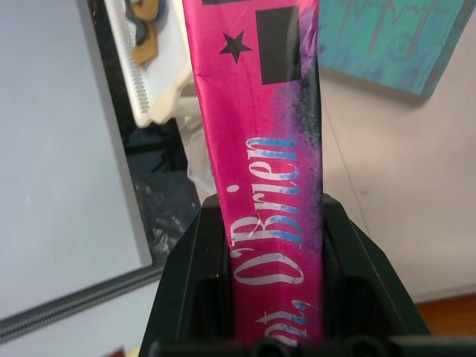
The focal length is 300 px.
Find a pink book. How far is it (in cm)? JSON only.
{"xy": [260, 149], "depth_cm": 6.2}
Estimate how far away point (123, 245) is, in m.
0.709
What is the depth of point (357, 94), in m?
0.337
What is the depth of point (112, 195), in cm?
70.9
